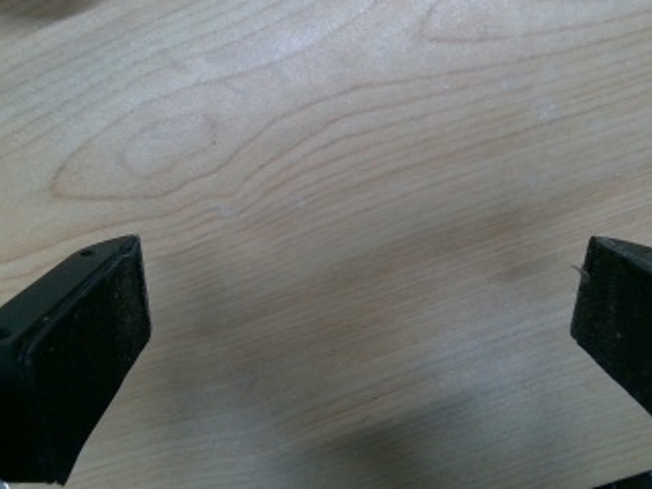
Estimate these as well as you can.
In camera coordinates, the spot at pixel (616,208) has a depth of 11.3 cm.
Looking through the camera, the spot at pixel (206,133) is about 10.8 cm away.
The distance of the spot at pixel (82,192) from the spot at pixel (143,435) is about 7.0 cm.
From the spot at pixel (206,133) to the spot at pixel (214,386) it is 6.8 cm.
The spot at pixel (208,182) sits 11.1 cm from the camera.
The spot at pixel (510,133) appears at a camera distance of 10.9 cm.
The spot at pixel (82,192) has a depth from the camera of 11.1 cm.
